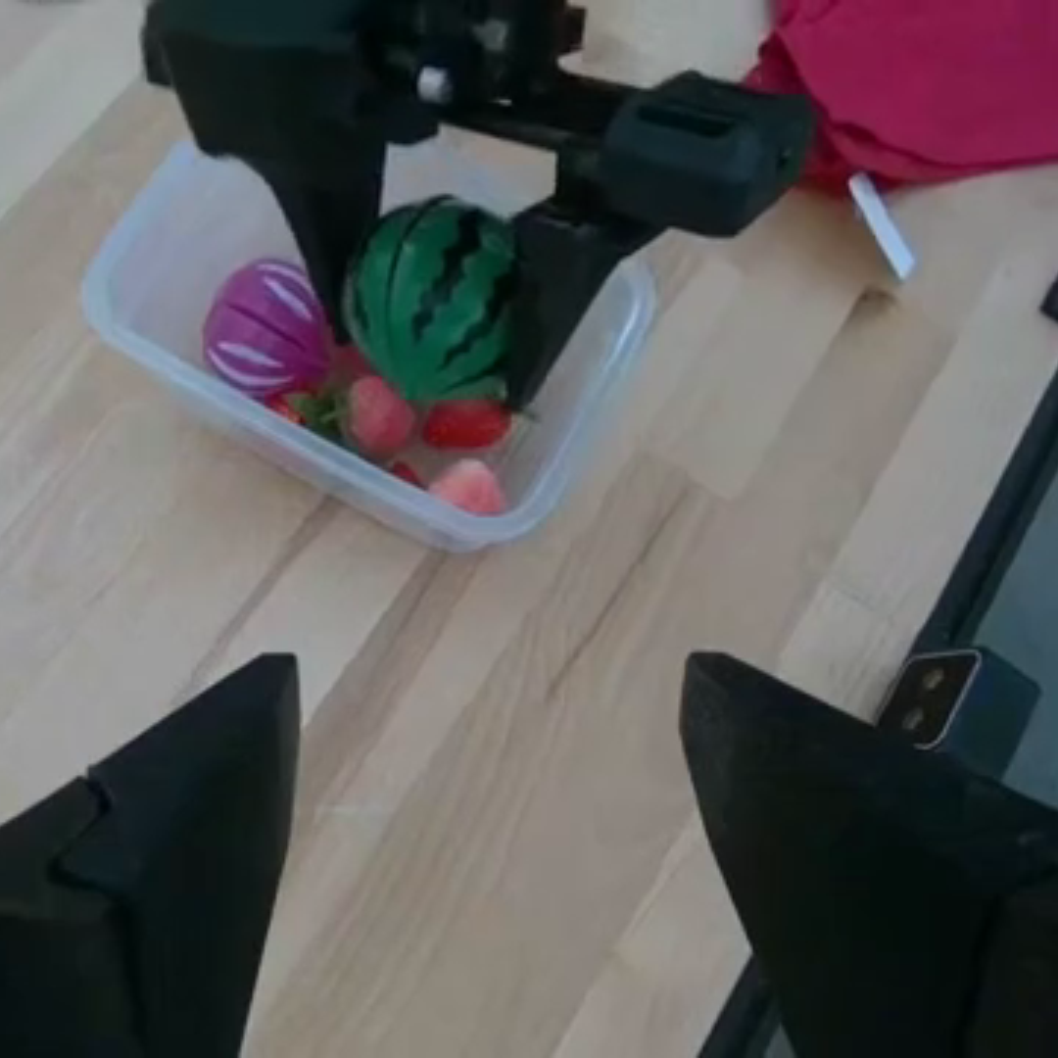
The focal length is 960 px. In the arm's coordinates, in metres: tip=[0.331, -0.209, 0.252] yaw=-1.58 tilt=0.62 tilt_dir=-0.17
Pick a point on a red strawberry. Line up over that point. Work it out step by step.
Red strawberry: at (389, 427)
Going straight down, the gripper lands at: (364, 767)
Offset right in the image: about 0.005 m
Offset up in the image: about 0.119 m
Image right, in the arm's axes = (cos(yaw), sin(yaw)) = (cos(-1.58), sin(-1.58)) = (-0.009, -1.000)
Image up, in the arm's axes = (-sin(yaw), cos(yaw)) = (1.000, -0.009)
Move = offset right * image right + offset up * image up = 0.005 * (-0.009, -1.000) + 0.119 * (1.000, -0.009) = (0.119, -0.006) m
New position = tip + move = (0.331, -0.209) + (0.119, -0.006) = (0.450, -0.215) m
Distance to move = sqrt(0.119^2 + (-0.006)^2) = 0.119 m
Lined up before moving (within 0.02 m)? 0.119 >= 0.02, so no
